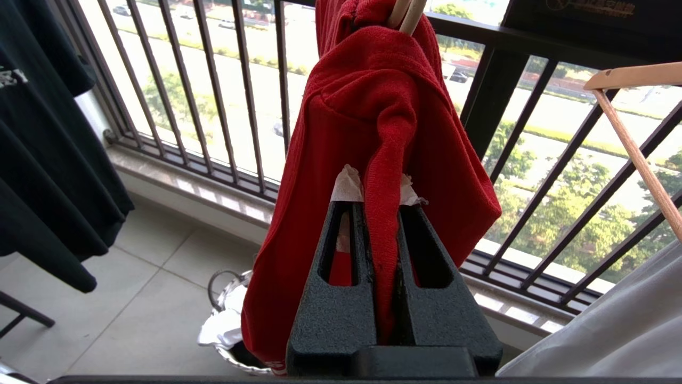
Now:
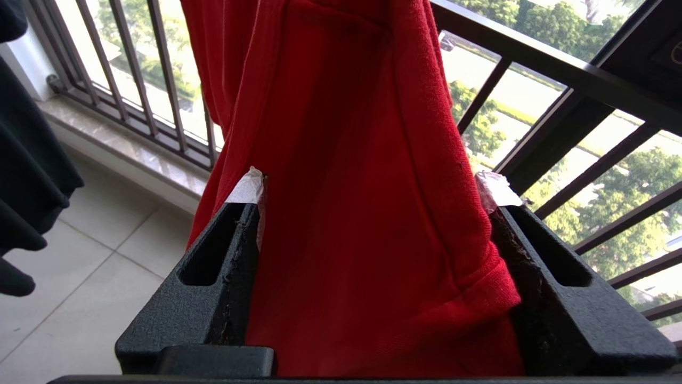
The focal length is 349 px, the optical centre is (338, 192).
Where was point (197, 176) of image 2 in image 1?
[223, 192]
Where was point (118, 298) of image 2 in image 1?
[165, 305]
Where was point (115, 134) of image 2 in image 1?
[156, 168]
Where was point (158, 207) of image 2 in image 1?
[195, 228]
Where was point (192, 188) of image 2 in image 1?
[219, 202]
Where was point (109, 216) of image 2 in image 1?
[155, 239]
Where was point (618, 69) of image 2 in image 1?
[517, 24]
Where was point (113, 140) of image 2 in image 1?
[154, 173]
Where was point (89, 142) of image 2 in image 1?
[137, 178]
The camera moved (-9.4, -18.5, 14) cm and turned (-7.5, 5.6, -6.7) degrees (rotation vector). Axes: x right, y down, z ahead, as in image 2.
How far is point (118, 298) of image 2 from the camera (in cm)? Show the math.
Match in image 1: (165, 305)
Lens distortion: small
Corrected for the turn = (165, 305) rotated by (7.5, -5.6, 6.7) degrees = (116, 238)
Shift in y = 238 - 298 = -60 px
Pixels from centre = 238 - 192 = 46 px
Depth = (focal length * move down - pixels from centre * move ahead) / shift = (349 * (-18.5) - 46 * 14) / (-60) = (-6456.5 - 644) / (-60) = -7100.5 / (-60) = 118.3 cm
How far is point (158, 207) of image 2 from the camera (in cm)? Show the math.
Match in image 1: (195, 228)
Lens distortion: small
Corrected for the turn = (195, 228) rotated by (7.5, -5.6, 6.7) degrees = (153, 163)
Shift in y = 163 - 207 = -44 px
Pixels from centre = 163 - 192 = -29 px
Depth = (focal length * move down - pixels from centre * move ahead) / shift = (349 * (-18.5) - (-29) * 14) / (-44) = (-6456.5 - (-406)) / (-44) = -6050.5 / (-44) = 137.5 cm
